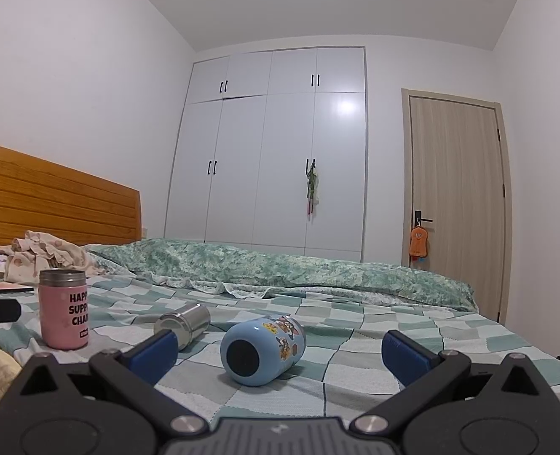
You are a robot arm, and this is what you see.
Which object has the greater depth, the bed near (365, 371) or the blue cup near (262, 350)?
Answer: The bed
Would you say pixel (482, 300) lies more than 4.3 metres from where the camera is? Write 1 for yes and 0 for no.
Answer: 0
